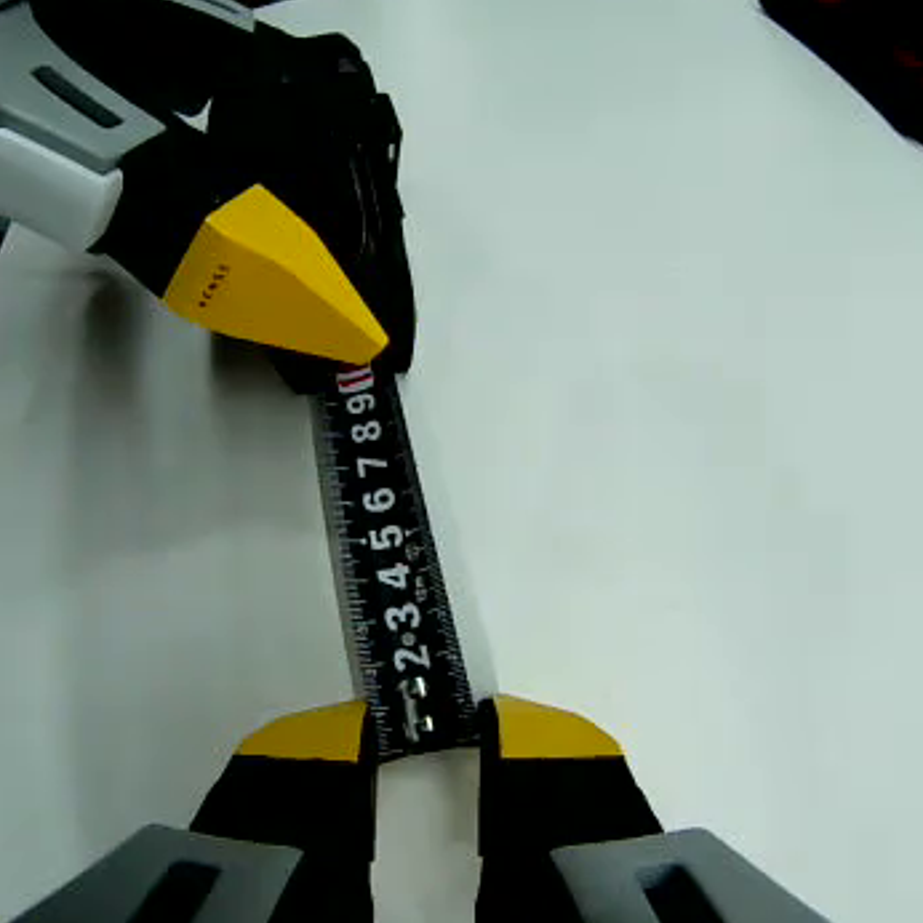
Operator: 0.01 metres of clearance, enough for the tape measure? Yes or no?
Robot: no
Operator: Can you tell how far the tape measure is from the camera?
Robot: 0.11 metres
